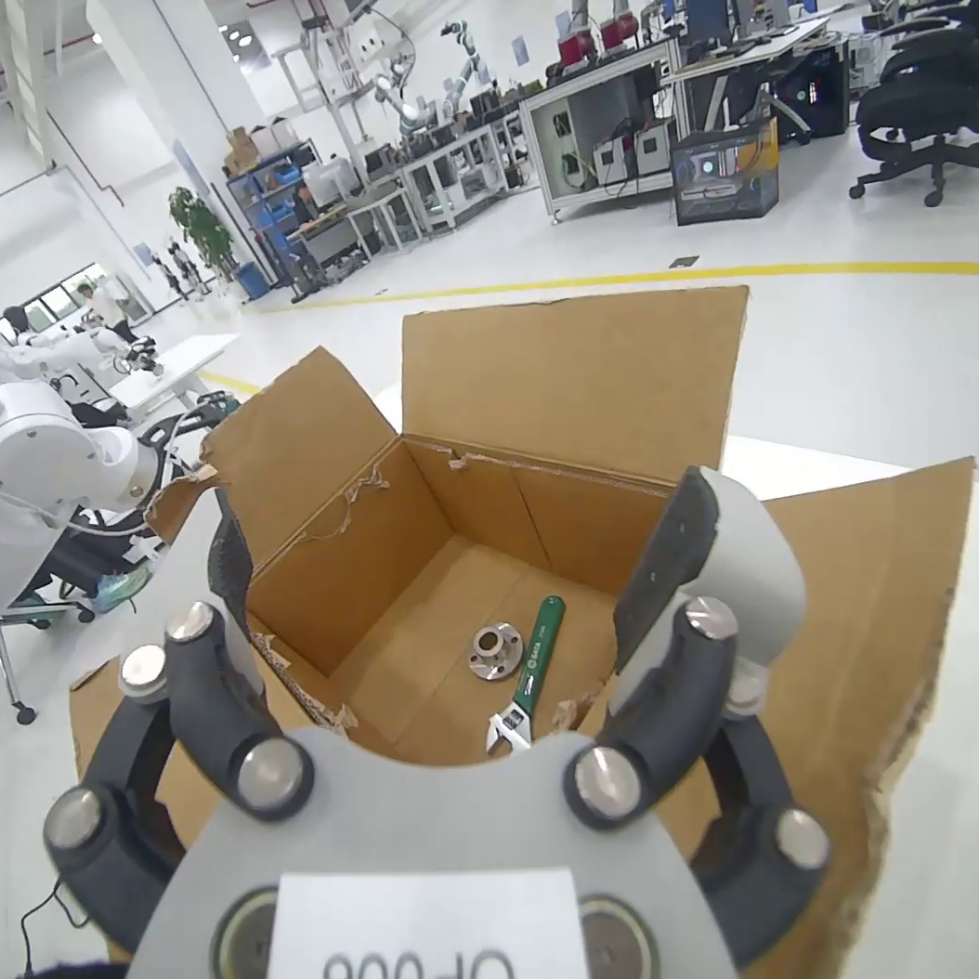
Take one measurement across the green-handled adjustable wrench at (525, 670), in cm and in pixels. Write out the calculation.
Physical size ≈ 12.5 cm
Endpoints: (508, 742), (542, 602)
Size in pixels = √((542 − 508)² + (742 − 602)²) = 144 px
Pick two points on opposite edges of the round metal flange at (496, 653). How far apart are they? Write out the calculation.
Physical size ≈ 4.9 cm
Endpoints: (496, 624), (496, 680)
Size in pixels = 680 − 624 = 56 px
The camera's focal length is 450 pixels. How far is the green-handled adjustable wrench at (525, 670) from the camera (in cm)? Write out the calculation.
Distance from the camera = focal length × physical size / size in pixels = 450 × 12.5 / 144 = 39.1 cm
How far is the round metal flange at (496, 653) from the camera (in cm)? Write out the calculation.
Distance from the camera = focal length × physical size / size in pixels = 450 × 4.9 / 56 = 39.4 cm
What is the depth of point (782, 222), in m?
2.078
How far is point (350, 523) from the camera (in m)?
0.459
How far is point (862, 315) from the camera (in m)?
1.405
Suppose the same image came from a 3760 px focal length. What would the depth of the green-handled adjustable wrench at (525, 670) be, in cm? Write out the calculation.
Distance from the camera = focal length × physical size / size in pixels = 3760 × 12.5 / 144 = 326.4 cm
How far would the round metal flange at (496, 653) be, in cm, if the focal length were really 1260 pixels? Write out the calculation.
Distance from the camera = focal length × physical size / size in pixels = 1260 × 4.9 / 56 = 110.2 cm
